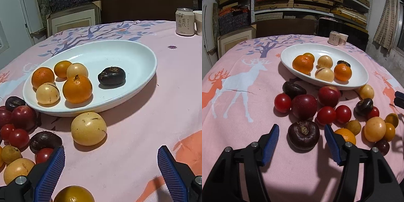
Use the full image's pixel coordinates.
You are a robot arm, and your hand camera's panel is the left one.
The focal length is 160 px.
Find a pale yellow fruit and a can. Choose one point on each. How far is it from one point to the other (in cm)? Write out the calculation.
Pale yellow fruit: pixel (88, 128), depth ≈ 17.5 cm
Can: pixel (184, 21), depth ≈ 41.6 cm
Gap across the image ≈ 39.1 cm
Depth gap = 41.6 − 17.5 = 24.1 cm
Distance = √(gap across the image² + depth gap²) = √(39.1² + 24.1²) = 45.9 cm
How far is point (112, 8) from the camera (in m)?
1.250
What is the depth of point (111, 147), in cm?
18.4
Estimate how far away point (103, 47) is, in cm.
37.5
